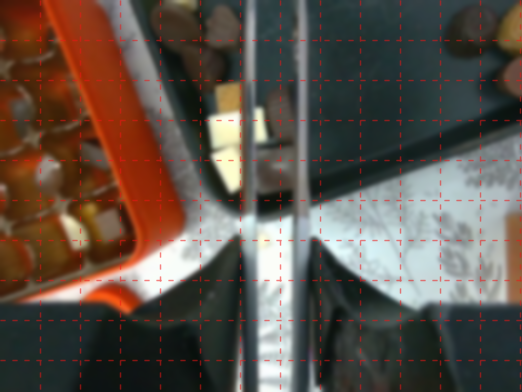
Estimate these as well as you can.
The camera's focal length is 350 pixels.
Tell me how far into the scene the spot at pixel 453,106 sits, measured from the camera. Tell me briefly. Roughly 21.4 cm.
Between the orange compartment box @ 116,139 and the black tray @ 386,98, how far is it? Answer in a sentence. The distance is about 16.5 cm.
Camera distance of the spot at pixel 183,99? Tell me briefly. Close to 22.4 cm.
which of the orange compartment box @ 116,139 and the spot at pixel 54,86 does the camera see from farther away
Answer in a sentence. It would be the spot at pixel 54,86.
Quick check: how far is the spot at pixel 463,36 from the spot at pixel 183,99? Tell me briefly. Roughly 16.9 cm in a straight line.
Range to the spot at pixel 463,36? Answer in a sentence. It's about 19.5 cm away.
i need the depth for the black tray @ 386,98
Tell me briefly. Roughly 22.0 cm from the viewpoint.
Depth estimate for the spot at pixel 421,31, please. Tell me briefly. Maybe 21.1 cm.
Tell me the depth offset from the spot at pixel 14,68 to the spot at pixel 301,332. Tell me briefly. Approximately -10.3 cm.
